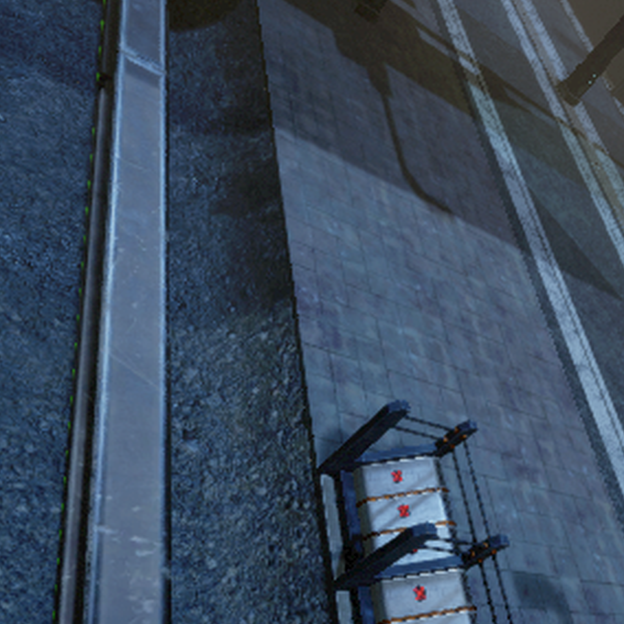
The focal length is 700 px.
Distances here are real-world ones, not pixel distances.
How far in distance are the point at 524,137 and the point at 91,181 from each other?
35.3 ft

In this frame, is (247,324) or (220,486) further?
(247,324)

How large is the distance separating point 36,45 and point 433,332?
6.57m

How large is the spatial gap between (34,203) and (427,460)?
5.40 meters

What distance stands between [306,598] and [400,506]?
1.23 meters

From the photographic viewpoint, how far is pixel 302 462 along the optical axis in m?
7.08

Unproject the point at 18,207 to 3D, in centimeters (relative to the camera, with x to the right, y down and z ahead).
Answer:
(-321, -106, 863)

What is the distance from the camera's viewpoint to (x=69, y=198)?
915 cm

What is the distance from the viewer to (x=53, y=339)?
25.2 ft

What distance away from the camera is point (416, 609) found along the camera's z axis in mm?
5747

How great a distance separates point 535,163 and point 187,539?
12432 millimetres

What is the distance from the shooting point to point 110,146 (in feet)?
29.7

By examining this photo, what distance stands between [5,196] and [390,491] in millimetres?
5446

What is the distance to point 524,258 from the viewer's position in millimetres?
12686

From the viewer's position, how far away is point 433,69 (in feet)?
52.1

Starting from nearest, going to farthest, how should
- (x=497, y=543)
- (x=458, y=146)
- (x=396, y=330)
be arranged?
(x=497, y=543) < (x=396, y=330) < (x=458, y=146)

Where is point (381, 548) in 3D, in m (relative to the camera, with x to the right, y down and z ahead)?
(0.58, 1.98, 5.61)

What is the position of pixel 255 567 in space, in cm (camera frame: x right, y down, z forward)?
(-53, 247, 652)

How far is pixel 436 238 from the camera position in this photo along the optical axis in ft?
37.0

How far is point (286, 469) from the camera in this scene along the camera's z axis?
7.11 m

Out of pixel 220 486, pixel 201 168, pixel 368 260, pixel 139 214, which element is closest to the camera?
pixel 220 486

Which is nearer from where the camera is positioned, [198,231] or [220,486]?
[220,486]
